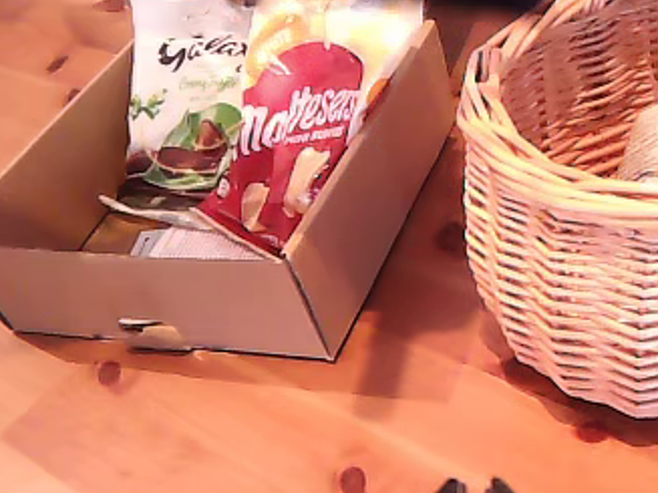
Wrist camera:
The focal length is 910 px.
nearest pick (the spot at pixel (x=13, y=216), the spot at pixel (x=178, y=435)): The spot at pixel (x=178, y=435)
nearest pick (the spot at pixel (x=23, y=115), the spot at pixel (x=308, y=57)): The spot at pixel (x=308, y=57)
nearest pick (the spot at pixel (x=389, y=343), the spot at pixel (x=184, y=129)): The spot at pixel (x=389, y=343)
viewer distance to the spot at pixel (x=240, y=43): 55.1 cm
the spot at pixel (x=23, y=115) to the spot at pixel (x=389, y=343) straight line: 40.9 cm
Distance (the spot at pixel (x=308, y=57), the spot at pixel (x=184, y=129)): 9.8 cm
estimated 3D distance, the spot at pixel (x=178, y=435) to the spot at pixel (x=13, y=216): 16.2 cm
